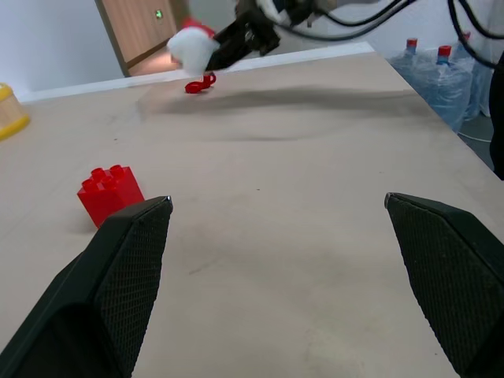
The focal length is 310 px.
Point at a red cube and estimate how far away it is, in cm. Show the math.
Pixel: (111, 189)
Opposite edges: (83, 205), (133, 176)
Size in pixels = sqrt((133 - 83)^2 + (205 - 176)^2) = 58 px
Actual size ≈ 4.1 cm
Depth = focal length * actual size / size in pixels = 310 * 4.1 / 58 = 21.9 cm
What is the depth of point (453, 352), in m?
0.068
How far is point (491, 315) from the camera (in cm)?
6.0
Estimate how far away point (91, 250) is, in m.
0.067
